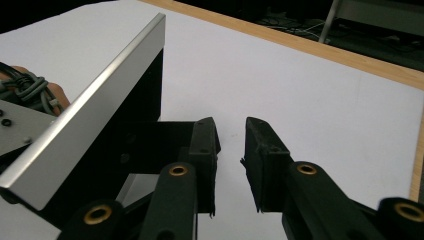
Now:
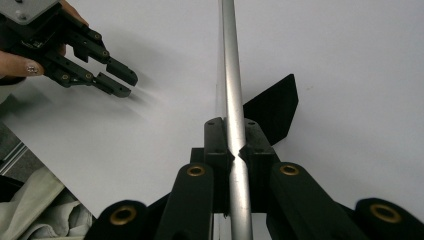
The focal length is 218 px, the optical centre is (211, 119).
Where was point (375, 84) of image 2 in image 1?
[285, 139]
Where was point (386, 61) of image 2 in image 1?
[295, 123]
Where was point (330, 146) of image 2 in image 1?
[241, 186]
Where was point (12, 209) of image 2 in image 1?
out of view
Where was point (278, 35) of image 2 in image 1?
[216, 91]
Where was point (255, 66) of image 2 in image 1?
[192, 111]
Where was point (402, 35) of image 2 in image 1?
[308, 107]
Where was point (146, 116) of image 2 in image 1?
hidden
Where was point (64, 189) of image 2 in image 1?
out of view
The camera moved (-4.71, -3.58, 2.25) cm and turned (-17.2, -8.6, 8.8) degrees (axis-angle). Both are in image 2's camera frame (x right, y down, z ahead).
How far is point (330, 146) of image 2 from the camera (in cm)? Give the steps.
Match in image 1: (241, 186)
Lens distortion: small
Corrected for the turn = (241, 186) rotated by (17.2, 8.6, -8.8) degrees = (278, 112)
Shift in x = 278 - 330 = -52 px
Pixels from centre = 278 - 211 = 67 px
Depth = (focal length * move right - pixels from centre * move ahead) / shift = (218 * (-4.71) - 67 * 2.25) / (-52) = (-1026.78 - 150.75) / (-52) = -1177.53 / (-52) = 22.6 cm
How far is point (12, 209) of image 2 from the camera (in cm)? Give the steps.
Match in image 1: out of view, so can't triangulate
Depth by eye ≈ 30.8 cm
